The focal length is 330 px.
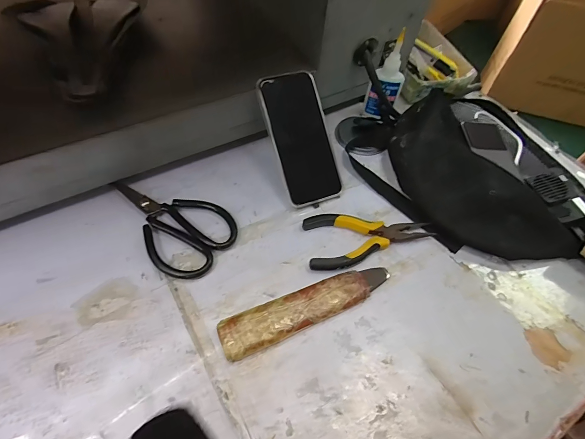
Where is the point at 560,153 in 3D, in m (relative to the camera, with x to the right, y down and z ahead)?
(0.409, -0.101, 0.509)

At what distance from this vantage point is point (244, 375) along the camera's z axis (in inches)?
12.47

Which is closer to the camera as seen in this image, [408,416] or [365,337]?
[408,416]

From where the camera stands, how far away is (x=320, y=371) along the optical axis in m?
0.321

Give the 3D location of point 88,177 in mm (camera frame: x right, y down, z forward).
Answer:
(-236, -49, 386)

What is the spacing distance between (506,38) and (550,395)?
6.994ft

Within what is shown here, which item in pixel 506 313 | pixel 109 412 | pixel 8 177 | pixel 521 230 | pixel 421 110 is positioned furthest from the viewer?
pixel 421 110

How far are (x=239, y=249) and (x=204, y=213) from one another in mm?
68

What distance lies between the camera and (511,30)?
1810mm

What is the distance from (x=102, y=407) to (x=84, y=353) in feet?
0.177

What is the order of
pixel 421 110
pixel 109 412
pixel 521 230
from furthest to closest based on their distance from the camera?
pixel 421 110, pixel 521 230, pixel 109 412

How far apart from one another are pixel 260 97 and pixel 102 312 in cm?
29.7

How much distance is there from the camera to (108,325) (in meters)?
0.332

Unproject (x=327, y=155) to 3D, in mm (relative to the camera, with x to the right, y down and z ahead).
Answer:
(46, -84, 434)

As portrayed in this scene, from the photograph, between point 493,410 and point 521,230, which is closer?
point 493,410

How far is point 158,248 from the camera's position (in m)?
0.384

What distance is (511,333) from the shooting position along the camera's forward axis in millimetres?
355

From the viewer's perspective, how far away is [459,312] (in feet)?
1.192

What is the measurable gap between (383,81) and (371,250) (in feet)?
0.870

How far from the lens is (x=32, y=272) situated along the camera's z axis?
35.8 cm

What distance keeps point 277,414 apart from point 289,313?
8.9 cm

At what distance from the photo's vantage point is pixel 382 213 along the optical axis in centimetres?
43.2
